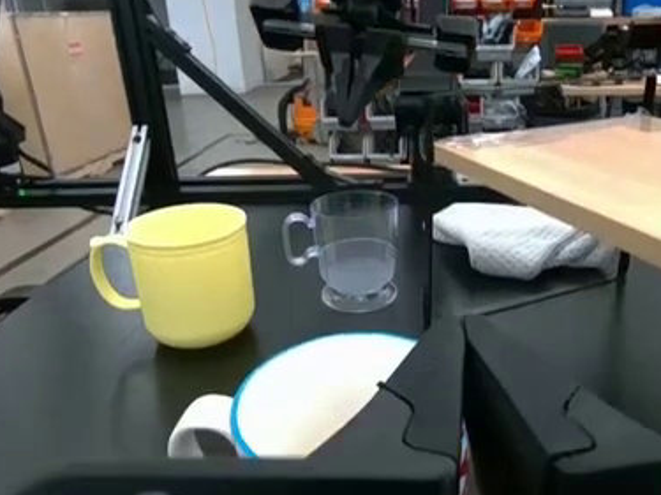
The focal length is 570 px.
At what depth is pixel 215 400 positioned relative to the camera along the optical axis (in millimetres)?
231

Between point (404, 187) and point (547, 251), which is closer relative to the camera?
point (547, 251)

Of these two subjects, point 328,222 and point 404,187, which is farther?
point 404,187

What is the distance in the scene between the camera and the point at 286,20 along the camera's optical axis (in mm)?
472

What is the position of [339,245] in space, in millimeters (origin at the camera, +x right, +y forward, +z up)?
(8, 463, 1)

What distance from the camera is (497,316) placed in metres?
0.457

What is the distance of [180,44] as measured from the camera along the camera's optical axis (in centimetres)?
70.4

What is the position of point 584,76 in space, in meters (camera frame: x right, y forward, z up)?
(1.006, 2.150, 0.679)

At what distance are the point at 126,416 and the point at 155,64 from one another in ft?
1.614

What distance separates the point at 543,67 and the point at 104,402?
2265 millimetres

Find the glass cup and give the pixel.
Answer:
(351, 247)

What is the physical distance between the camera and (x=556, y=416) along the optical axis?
6.3 cm

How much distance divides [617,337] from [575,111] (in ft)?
6.282

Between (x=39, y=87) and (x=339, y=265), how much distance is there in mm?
3371

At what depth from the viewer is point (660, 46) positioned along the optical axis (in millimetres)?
2759

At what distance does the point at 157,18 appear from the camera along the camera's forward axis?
0.712 meters

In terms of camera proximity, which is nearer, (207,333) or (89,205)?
(207,333)

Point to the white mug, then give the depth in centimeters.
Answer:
(314, 400), 22.5 centimeters

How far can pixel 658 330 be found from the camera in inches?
16.31
